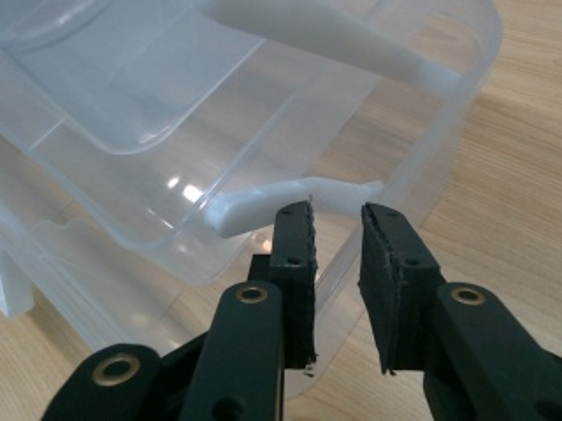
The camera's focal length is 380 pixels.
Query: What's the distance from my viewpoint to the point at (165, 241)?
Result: Roughly 24.3 centimetres.
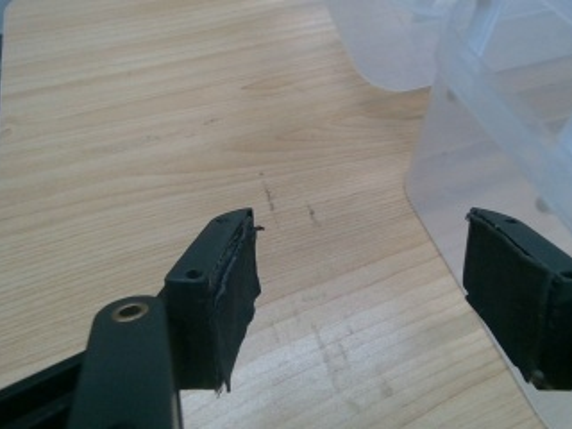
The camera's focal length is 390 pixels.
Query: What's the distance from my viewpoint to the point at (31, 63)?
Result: Roughly 30.4 centimetres.
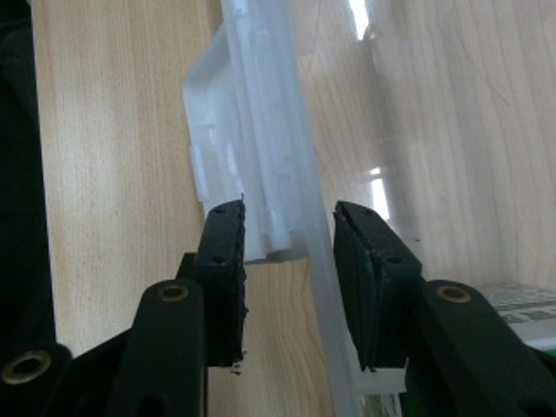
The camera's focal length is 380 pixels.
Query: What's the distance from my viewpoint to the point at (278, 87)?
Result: Roughly 7.6 centimetres.
